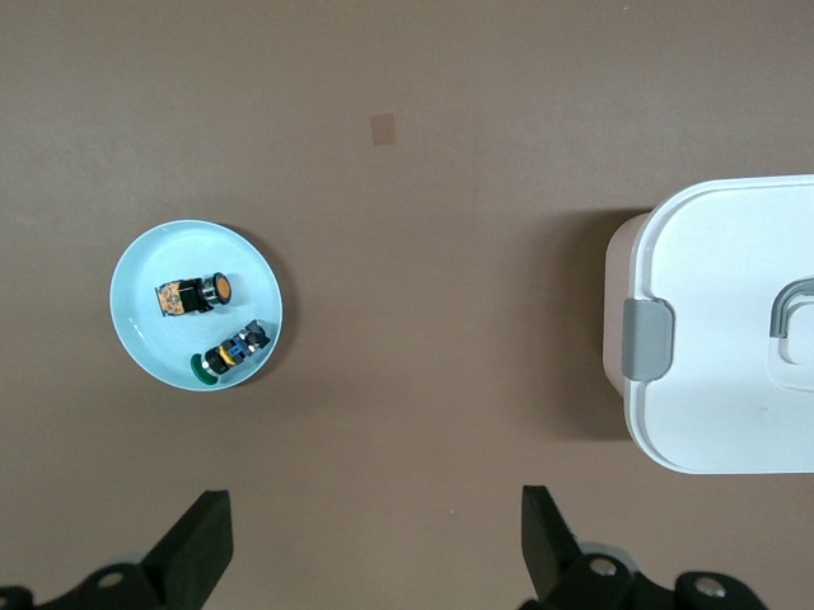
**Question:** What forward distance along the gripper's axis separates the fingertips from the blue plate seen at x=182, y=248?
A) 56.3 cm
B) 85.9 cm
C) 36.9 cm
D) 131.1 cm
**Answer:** C) 36.9 cm

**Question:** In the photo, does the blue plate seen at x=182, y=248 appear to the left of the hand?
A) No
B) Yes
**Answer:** B) Yes

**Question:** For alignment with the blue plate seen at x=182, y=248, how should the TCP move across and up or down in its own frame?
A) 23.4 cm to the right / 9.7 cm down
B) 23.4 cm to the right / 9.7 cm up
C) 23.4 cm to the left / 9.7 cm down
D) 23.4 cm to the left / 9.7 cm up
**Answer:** D) 23.4 cm to the left / 9.7 cm up

